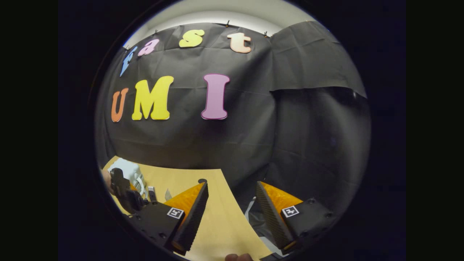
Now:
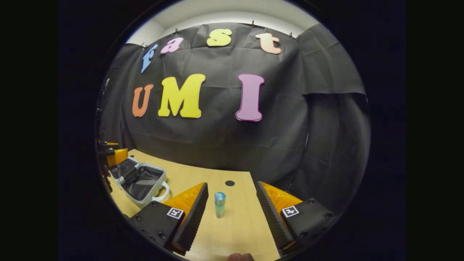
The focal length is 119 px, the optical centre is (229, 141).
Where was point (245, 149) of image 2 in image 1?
[215, 147]
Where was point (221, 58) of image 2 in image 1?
[190, 59]
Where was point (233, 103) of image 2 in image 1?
[199, 103]
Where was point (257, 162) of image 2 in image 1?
[226, 159]
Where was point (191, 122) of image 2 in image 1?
[161, 124]
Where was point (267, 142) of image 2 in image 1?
[235, 139]
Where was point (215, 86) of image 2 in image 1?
[182, 87]
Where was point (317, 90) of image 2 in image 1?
[284, 87]
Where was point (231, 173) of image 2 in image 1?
[202, 171]
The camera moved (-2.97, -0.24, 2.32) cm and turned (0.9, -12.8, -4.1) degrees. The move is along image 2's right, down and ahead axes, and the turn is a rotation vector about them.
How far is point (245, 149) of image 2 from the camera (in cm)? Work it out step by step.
Same point in image 1: (215, 147)
Lens distortion: small
With the camera's turn undone = (215, 147) rotated by (-0.9, 12.8, 4.1) degrees = (241, 149)
Disparity in x = 241 - 245 = -4 px, too small to triangulate
Estimated depth ~ 77.8 cm
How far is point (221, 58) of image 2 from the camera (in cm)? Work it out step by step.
Same point in image 1: (190, 59)
Lens distortion: too large to triangulate
Estimated depth ~ 62.8 cm
